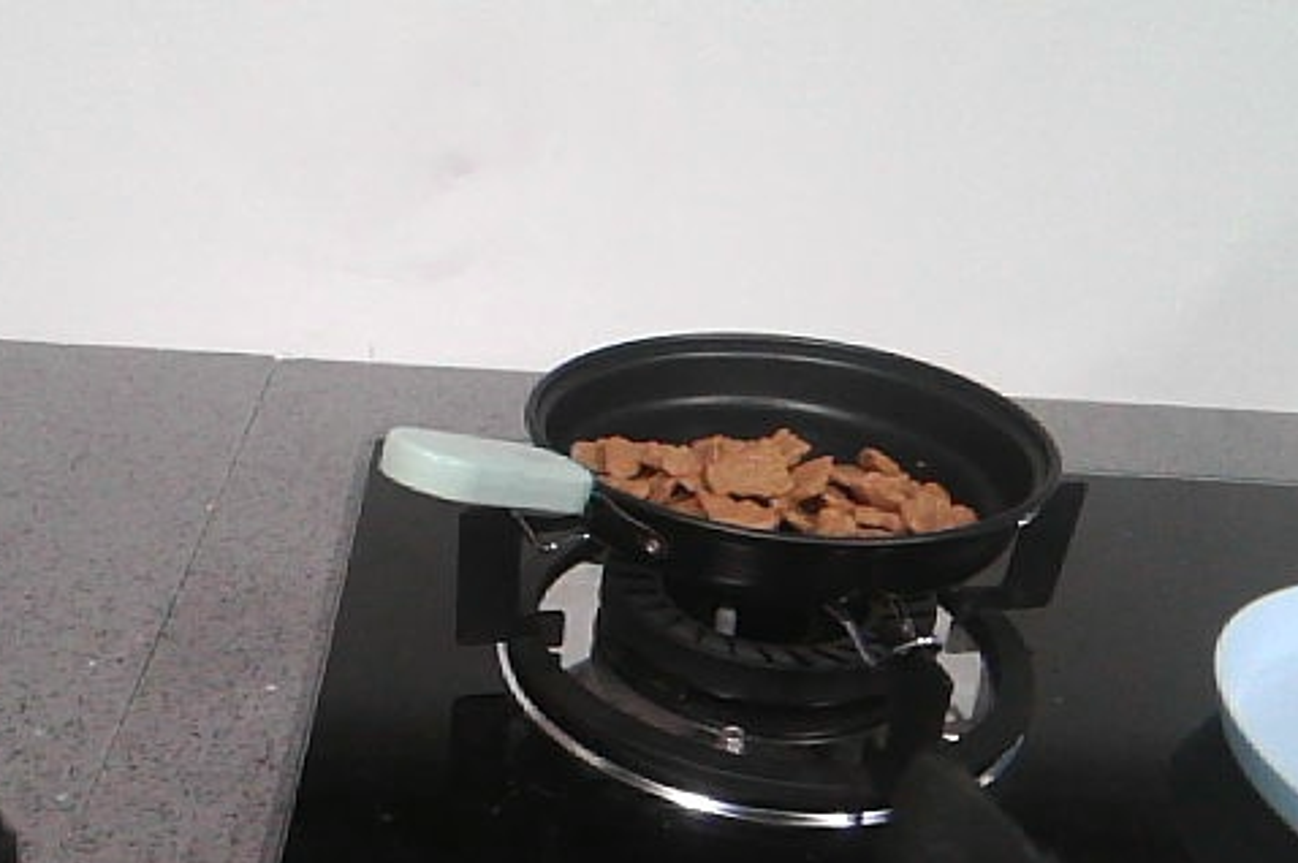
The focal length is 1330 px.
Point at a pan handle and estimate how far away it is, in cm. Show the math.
Location: (460, 468)
Edges: (384, 455), (590, 489)
Apparent size = sqrt((590 - 384)^2 + (489 - 455)^2) = 209 px
Actual size ≈ 5.6 cm
Depth = focal length * actual size / apparent size = 1330 * 5.6 / 209 = 35.6 cm
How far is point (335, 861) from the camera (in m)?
0.37
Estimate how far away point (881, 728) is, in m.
0.40
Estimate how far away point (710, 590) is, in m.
0.41
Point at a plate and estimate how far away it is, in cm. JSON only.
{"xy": [1285, 644], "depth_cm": 46.7}
